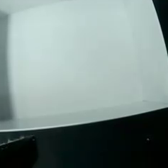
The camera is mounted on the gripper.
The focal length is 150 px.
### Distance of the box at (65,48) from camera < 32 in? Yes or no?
yes

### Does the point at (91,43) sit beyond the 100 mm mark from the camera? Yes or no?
yes

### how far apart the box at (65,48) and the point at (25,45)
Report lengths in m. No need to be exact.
Around 0.11 m, point to point.

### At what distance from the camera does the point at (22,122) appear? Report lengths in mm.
I'd estimate 283 mm.

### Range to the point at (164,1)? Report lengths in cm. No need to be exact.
The point at (164,1) sits about 36 cm away.

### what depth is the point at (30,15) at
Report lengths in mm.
About 360 mm.

